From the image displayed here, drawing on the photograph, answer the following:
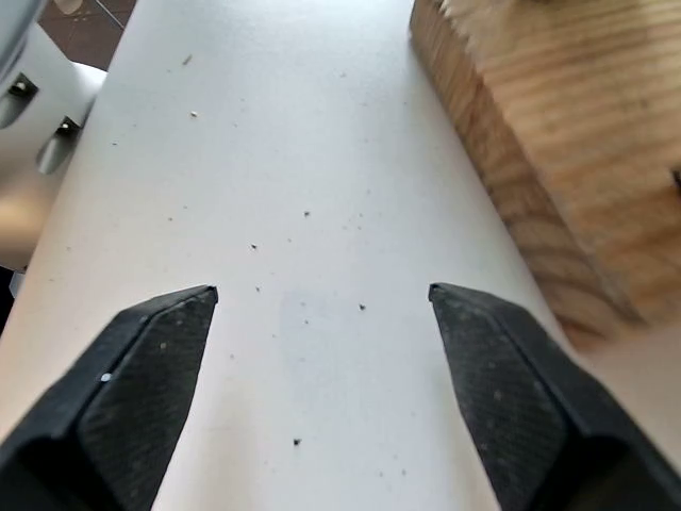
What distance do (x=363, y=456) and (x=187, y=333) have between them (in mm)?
61

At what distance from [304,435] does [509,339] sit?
0.221 feet

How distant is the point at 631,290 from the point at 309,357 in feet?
0.302

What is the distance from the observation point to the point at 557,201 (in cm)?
9.7

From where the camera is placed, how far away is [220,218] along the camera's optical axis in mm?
131

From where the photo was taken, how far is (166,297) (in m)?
0.080

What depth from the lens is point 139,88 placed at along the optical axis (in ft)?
0.521

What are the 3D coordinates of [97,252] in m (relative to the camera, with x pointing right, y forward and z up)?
(-0.092, 0.127, 0.008)

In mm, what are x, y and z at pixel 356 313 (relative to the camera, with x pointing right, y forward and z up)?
(9, 113, -14)

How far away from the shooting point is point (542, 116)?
0.107 meters

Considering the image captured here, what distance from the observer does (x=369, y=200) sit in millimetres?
133

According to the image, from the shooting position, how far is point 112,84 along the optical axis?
0.530ft

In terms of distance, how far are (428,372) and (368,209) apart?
2.62 inches

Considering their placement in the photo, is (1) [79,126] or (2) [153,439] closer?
(2) [153,439]

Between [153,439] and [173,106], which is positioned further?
[173,106]

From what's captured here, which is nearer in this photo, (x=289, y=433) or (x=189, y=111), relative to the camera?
(x=289, y=433)

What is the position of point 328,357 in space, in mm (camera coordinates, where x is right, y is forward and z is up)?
(-1, 108, -28)

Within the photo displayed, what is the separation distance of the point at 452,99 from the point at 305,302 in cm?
10.7

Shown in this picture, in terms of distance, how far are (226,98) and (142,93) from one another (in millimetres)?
43

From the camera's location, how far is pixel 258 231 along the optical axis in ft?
0.423

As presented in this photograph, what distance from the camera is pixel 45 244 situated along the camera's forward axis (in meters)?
0.131

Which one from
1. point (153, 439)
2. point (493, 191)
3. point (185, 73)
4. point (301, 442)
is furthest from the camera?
point (185, 73)

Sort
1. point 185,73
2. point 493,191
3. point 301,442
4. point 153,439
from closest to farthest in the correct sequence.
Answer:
point 153,439 → point 301,442 → point 493,191 → point 185,73
